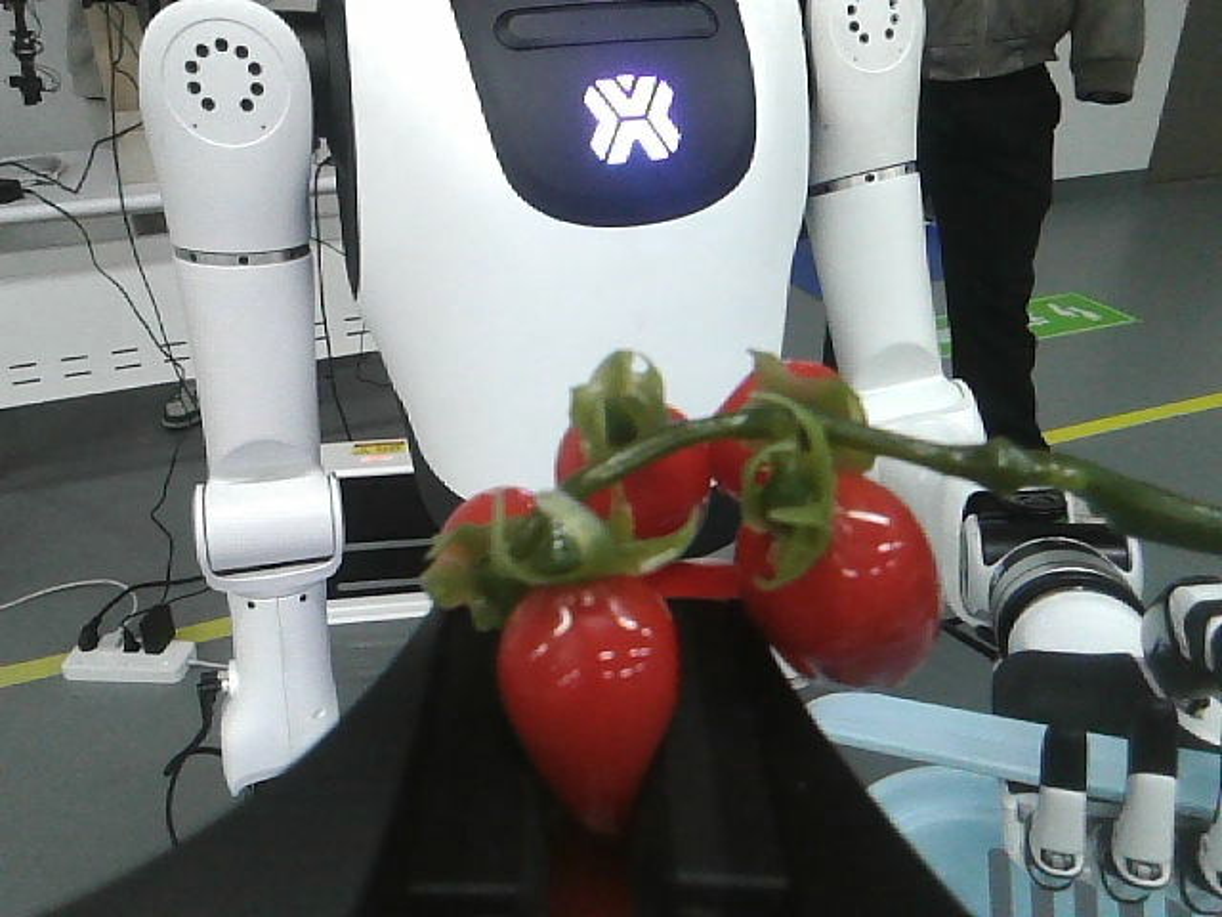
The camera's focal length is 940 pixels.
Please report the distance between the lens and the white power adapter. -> 1778 mm
